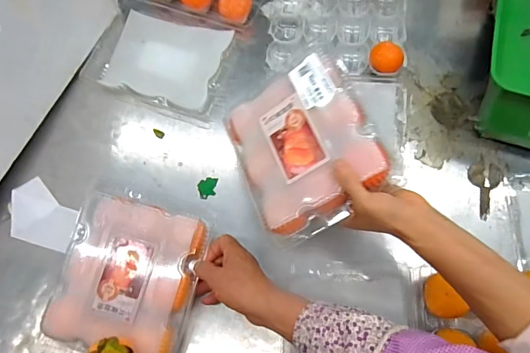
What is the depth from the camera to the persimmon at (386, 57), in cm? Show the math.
Edges: (368, 58), (405, 58)
Actual size parallel to the image plane ≈ 5.7 cm
Size in the image = 405 - 368 = 37 px
Focal length ≈ 390 px
Depth = focal length × actual size / size in the image = 390 × 5.7 / 37 = 60.1 cm
